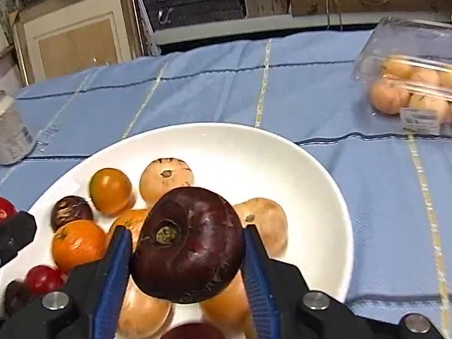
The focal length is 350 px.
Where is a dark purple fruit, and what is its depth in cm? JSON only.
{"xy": [187, 255], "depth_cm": 10.7}
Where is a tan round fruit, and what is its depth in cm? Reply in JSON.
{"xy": [388, 95], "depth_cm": 29.4}
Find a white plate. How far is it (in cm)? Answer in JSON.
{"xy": [238, 161], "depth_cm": 29.1}
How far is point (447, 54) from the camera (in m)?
0.255
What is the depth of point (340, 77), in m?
0.381
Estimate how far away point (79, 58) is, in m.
1.352
